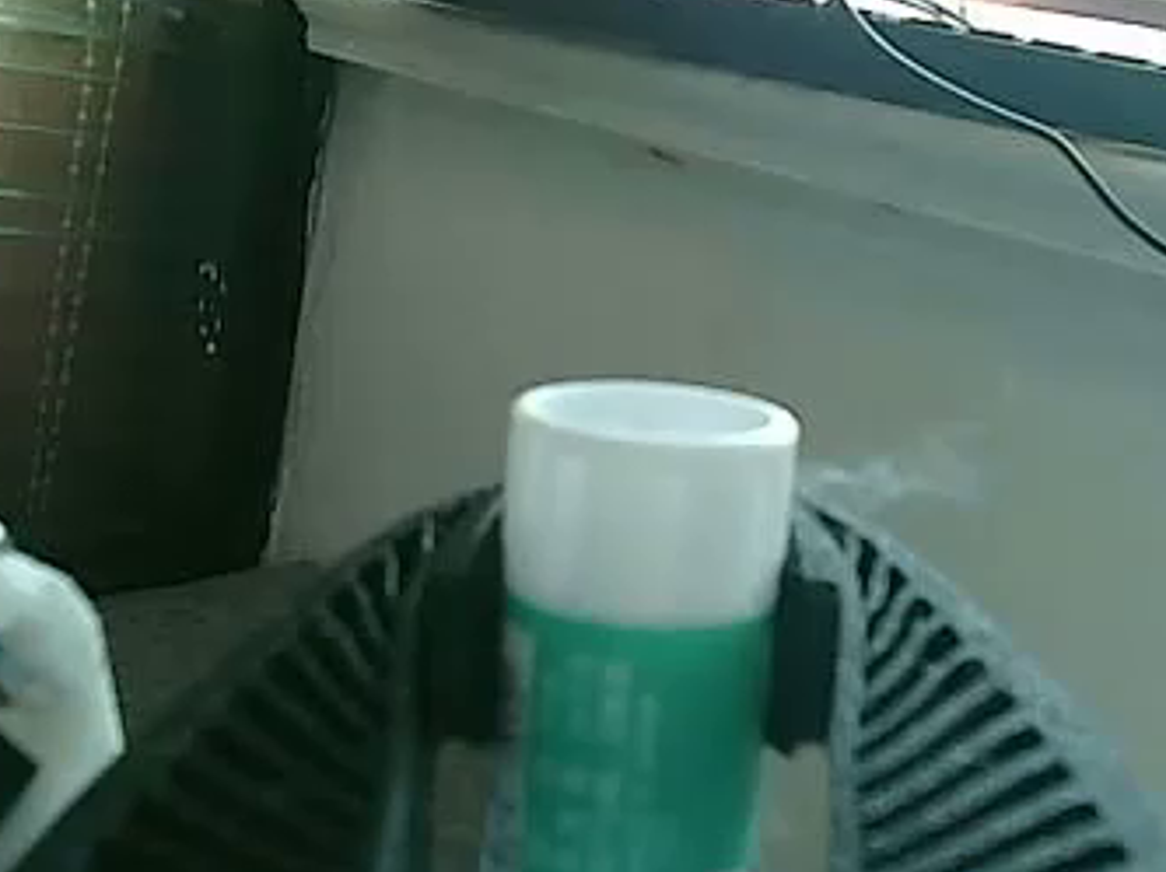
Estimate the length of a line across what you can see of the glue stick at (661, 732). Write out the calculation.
Physical size ≈ 1.9 cm
Edges: (511, 722), (762, 740)
Size in pixels = √((762 - 511)² + (740 - 722)²) = 252 px
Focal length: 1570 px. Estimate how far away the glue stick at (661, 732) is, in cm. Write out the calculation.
Depth = focal length × physical size / size in pixels = 1570 × 1.9 / 252 = 11.8 cm
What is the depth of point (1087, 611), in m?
0.458
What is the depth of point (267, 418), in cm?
72.3
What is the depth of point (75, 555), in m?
0.695
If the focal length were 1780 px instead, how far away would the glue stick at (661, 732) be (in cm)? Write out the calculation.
Depth = focal length × physical size / size in pixels = 1780 × 1.9 / 252 = 13.4 cm
